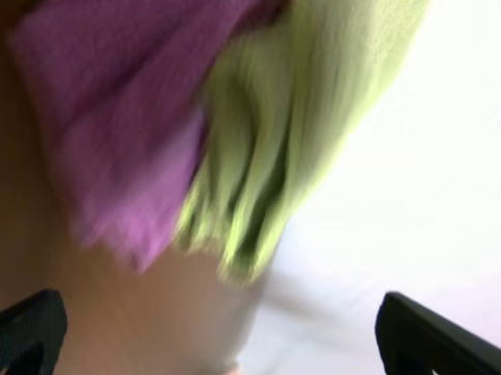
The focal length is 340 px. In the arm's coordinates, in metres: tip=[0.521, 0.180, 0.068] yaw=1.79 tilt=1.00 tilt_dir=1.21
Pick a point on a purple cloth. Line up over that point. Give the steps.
Purple cloth: pixel (114, 56)
Where the gripper would land: (30, 161)
Offset right in the image ≈ 0.034 m
Offset up in the image ≈ 0.034 m
Image right, in the arm's axes = (cos(yaw), sin(yaw)) = (cos(1.79), sin(1.79)) = (-0.217, 0.976)
Image up, in the arm's axes = (-sin(yaw), cos(yaw)) = (-0.976, -0.217)
Move = offset right × image right + offset up × image up = 0.034 × (-0.217, 0.976) + 0.034 × (-0.976, -0.217) = (-0.041, 0.026) m
Target = tip + move = (0.521, 0.180) + (-0.041, 0.026) = (0.480, 0.206) m
Length of the move = √((-0.041)² + 0.026²) = 0.049 m
Lined up before moving (within 0.02 m)? 0.049 ≥ 0.02, so no
